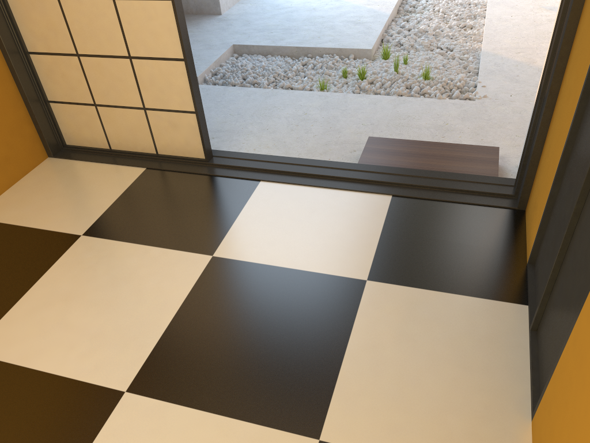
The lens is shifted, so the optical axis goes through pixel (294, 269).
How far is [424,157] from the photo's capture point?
2684 mm

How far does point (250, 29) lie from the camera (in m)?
4.60

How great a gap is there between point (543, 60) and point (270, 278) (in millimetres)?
3055

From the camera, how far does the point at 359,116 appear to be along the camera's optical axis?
331 cm

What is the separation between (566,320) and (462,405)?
1.30 feet

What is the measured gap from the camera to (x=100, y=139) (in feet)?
9.38

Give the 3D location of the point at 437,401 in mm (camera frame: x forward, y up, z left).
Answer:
(1567, -405, -439)

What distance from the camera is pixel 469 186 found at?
2376 mm

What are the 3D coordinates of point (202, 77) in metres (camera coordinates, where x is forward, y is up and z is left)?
(3.93, 1.48, 0.71)

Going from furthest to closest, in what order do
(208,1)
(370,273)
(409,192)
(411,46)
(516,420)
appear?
1. (208,1)
2. (411,46)
3. (409,192)
4. (370,273)
5. (516,420)

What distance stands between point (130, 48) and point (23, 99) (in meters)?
0.72

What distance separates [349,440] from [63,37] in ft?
7.58

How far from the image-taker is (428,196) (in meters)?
2.36

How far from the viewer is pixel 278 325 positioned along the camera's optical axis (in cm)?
185

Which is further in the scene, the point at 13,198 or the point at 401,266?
the point at 13,198

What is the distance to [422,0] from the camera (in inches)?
205

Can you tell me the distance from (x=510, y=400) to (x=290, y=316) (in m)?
0.78

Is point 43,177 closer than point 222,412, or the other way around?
point 222,412

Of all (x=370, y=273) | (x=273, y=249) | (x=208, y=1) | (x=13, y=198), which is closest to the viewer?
(x=370, y=273)

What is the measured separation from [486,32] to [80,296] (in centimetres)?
397

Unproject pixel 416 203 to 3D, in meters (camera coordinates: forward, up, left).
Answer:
(2.33, 0.30, -0.56)

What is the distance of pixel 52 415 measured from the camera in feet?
5.35
